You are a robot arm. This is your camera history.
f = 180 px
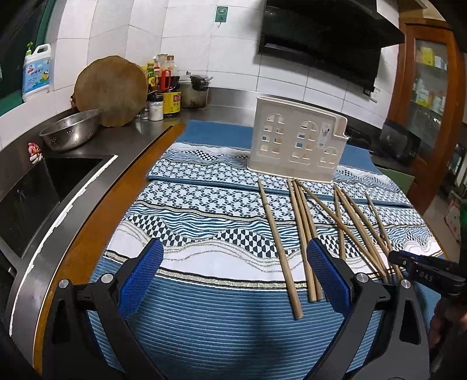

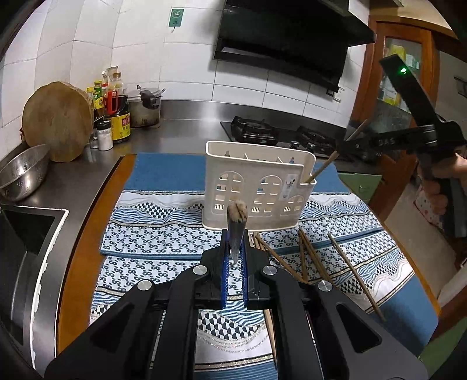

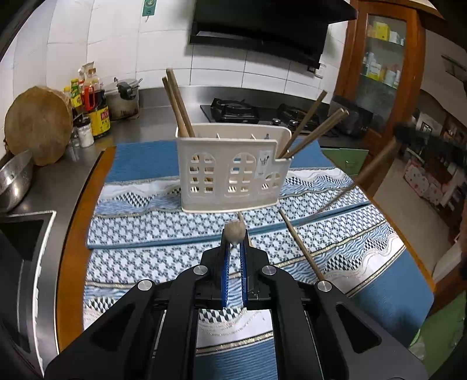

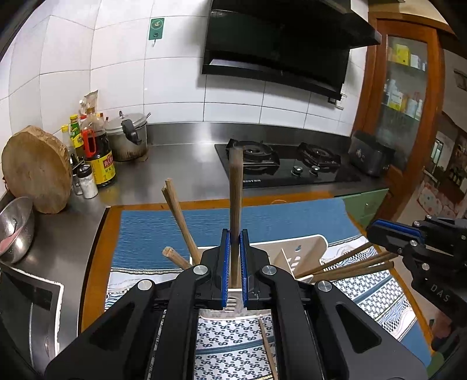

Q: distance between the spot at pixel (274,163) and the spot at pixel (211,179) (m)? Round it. 0.31 metres
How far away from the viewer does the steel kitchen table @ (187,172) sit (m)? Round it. 0.69 metres
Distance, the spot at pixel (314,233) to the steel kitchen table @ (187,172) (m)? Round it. 0.51 metres
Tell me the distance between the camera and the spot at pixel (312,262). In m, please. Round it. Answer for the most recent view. 0.26 metres
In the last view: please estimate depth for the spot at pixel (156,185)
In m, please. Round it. 0.59 metres
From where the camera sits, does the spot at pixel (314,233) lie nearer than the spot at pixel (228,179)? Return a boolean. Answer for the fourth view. True
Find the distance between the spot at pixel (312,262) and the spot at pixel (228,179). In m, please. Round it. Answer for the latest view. 0.47 metres
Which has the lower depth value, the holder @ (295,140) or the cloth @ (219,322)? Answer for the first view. The cloth
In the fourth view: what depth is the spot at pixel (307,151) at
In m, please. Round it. 0.95 metres
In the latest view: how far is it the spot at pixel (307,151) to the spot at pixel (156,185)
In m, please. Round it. 0.80 metres
